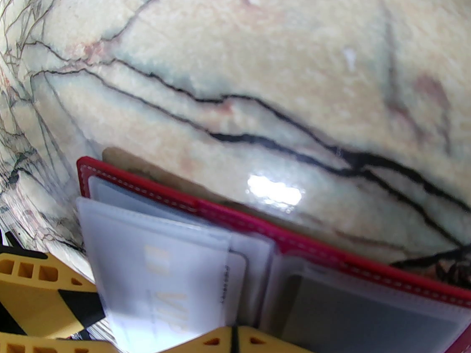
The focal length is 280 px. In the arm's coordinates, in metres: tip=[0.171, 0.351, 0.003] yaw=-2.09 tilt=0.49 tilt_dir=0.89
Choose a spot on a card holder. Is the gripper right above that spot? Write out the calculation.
Card holder: at (323, 275)
Where the gripper would land: (245, 312)
Gap right in the image: about 0.024 m
Gap up in the image: about 0.033 m
Image right, in the arm's axes = (cos(yaw), sin(yaw)) = (cos(-2.09), sin(-2.09)) = (-0.496, -0.868)
Image up, in the arm's axes = (-sin(yaw), cos(yaw)) = (0.868, -0.496)
Move = gap right * image right + gap up * image up = 0.024 * (-0.496, -0.868) + 0.033 * (0.868, -0.496) = (0.017, -0.037) m
New position = tip + move = (0.171, 0.351) + (0.017, -0.037) = (0.188, 0.314) m
Length of the move = sqrt(0.017^2 + (-0.037)^2) = 0.041 m
Lined up (within 0.02 m)? 0.041 >= 0.02, so no
